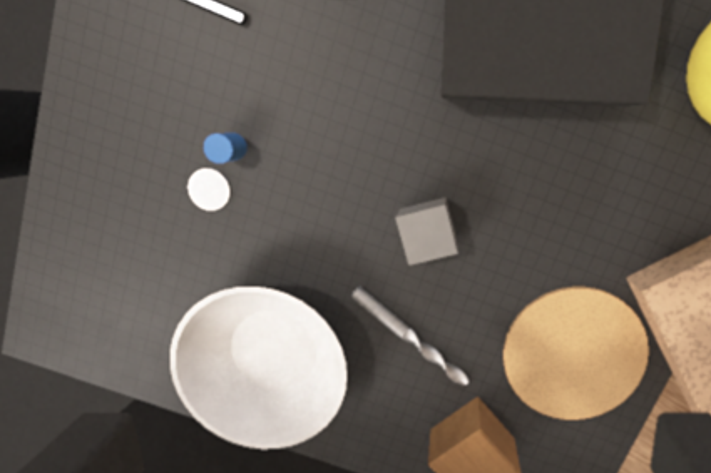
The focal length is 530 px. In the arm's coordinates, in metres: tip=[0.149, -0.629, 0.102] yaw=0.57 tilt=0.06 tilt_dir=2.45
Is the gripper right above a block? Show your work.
Block: at (427, 231)
Spot straight below the gripper: (433, 230)
Gap right in the image ≈ -0.003 m
Gap up in the image ≈ -0.001 m
Image right, in the arm's axes = (cos(yaw), sin(yaw)) = (cos(0.57), sin(0.57)) = (0.842, 0.540)
Image up, in the arm's axes = (-sin(yaw), cos(yaw)) = (-0.540, 0.842)
Move = gap right * image right + gap up * image up = -0.003 * (0.842, 0.540) + (-0.001) * (-0.540, 0.842) = (-0.002, -0.002) m
Goal = tip + move = (0.149, -0.629) + (-0.002, -0.002) = (0.147, -0.631) m
Length of the move = sqrt((-0.002)^2 + (-0.002)^2) = 0.003 m
Lined up (within 0.02 m)? 0.003 < 0.02, so yes
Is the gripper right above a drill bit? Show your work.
Drill bit: at (405, 333)
Spot straight below the gripper: (433, 230)
Gap right in the image ≈ -0.019 m
Gap up in the image ≈ -0.070 m
Image right, in the arm's axes = (cos(yaw), sin(yaw)) = (cos(0.57), sin(0.57)) = (0.842, 0.540)
Image up, in the arm's axes = (-sin(yaw), cos(yaw)) = (-0.540, 0.842)
Move = gap right * image right + gap up * image up = -0.019 * (0.842, 0.540) + (-0.070) * (-0.540, 0.842) = (0.022, -0.069) m
Goal = tip + move = (0.149, -0.629) + (0.022, -0.069) = (0.171, -0.698) m
Length of the move = sqrt(0.022^2 + (-0.069)^2) = 0.072 m
Lined up (within 0.02 m)? 0.072 >= 0.02, so no
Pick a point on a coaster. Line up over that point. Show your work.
Coaster: at (576, 353)
Spot straight below the gripper: (433, 230)
Gap right in the image ≈ 0.089 m
Gap up in the image ≈ -0.085 m
Image right, in the arm's axes = (cos(yaw), sin(yaw)) = (cos(0.57), sin(0.57)) = (0.842, 0.540)
Image up, in the arm's axes = (-sin(yaw), cos(yaw)) = (-0.540, 0.842)
Move = gap right * image right + gap up * image up = 0.089 * (0.842, 0.540) + (-0.085) * (-0.540, 0.842) = (0.121, -0.024) m
Goal = tip + move = (0.149, -0.629) + (0.121, -0.024) = (0.270, -0.653) m
Length of the move = sqrt(0.121^2 + (-0.024)^2) = 0.123 m
Lined up to begin with (within 0.02 m)? 0.123 >= 0.02, so no
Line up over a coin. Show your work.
Coin: at (209, 189)
Spot straight below the gripper: (433, 230)
Gap right in the image ≈ -0.135 m
Gap up in the image ≈ 0.020 m
Image right, in the arm's axes = (cos(yaw), sin(yaw)) = (cos(0.57), sin(0.57)) = (0.842, 0.540)
Image up, in the arm's axes = (-sin(yaw), cos(yaw)) = (-0.540, 0.842)
Move = gap right * image right + gap up * image up = -0.135 * (0.842, 0.540) + 0.020 * (-0.540, 0.842) = (-0.124, -0.056) m
Goal = tip + move = (0.149, -0.629) + (-0.124, -0.056) = (0.025, -0.685) m
Length of the move = sqrt((-0.124)^2 + (-0.056)^2) = 0.136 m
Lined up to begin with (within 0.02 m)? 0.136 >= 0.02, so no
